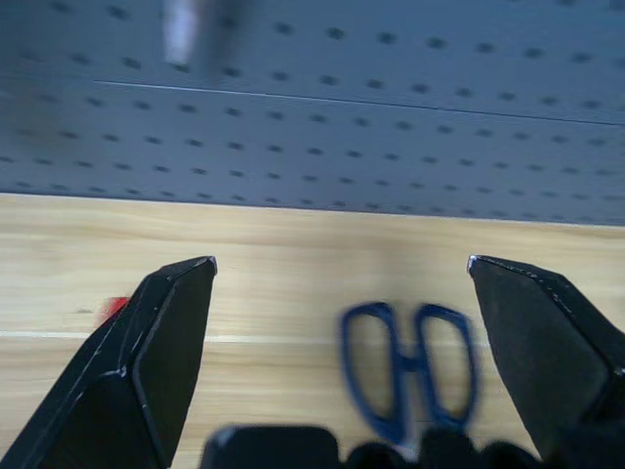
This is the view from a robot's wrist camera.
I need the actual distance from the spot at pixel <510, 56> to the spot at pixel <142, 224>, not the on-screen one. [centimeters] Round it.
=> About 25 cm apart.
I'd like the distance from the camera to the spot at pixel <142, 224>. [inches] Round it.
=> It's roughly 11 in from the lens.
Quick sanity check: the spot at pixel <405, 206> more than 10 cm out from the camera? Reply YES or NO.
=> YES
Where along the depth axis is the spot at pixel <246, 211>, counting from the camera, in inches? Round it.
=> About 11 in.
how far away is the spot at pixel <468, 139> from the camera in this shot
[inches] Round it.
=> 9 in.
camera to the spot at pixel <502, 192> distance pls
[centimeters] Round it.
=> Looks like 27 cm.
